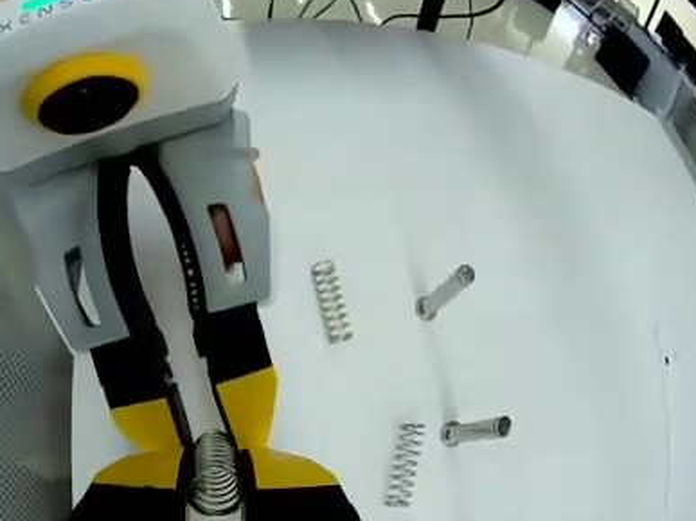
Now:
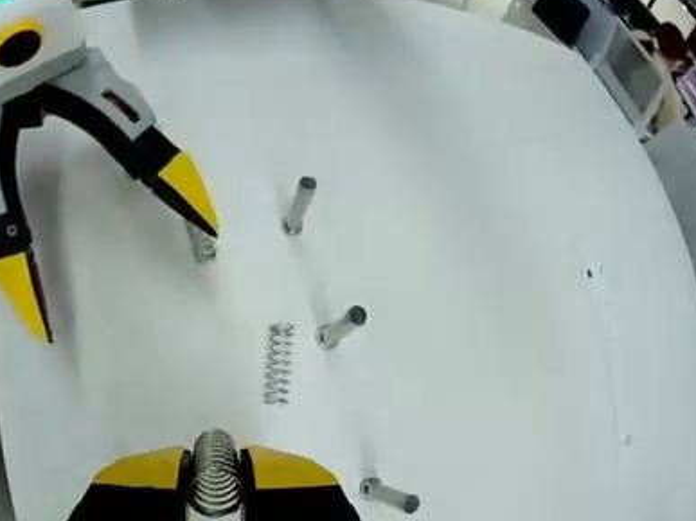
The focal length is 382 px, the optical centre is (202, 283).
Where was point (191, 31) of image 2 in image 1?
[306, 65]
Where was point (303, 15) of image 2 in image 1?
[417, 61]
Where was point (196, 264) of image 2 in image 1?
[326, 345]
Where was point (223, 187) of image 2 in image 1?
[356, 255]
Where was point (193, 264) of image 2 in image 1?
[321, 344]
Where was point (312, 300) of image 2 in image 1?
[441, 395]
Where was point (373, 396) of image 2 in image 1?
[483, 495]
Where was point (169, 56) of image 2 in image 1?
[286, 91]
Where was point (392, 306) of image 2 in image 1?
[511, 400]
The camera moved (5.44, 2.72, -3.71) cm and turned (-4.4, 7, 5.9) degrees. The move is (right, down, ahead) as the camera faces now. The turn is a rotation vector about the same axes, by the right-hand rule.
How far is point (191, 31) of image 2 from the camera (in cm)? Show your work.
In image 1: (306, 65)
Lens distortion: too large to triangulate
Depth by eye ≈ 36.7 cm
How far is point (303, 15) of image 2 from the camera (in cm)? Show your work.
In image 1: (417, 61)
Lens distortion: too large to triangulate
Depth by eye ≈ 38.3 cm
